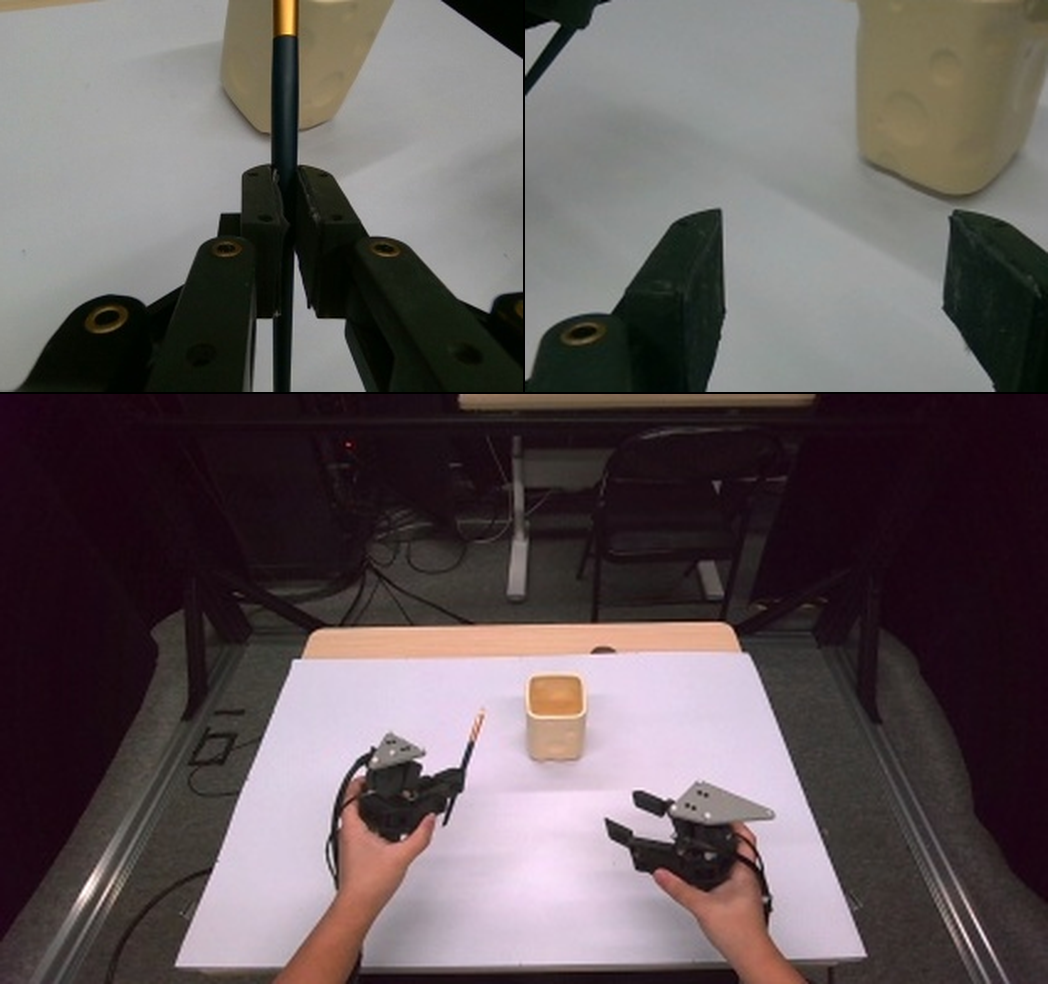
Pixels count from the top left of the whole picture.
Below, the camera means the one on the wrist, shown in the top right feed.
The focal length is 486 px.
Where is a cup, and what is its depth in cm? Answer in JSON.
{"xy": [953, 72], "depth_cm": 21.3}
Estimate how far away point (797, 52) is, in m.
0.422
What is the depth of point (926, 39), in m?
0.213
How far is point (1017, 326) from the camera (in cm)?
7.6
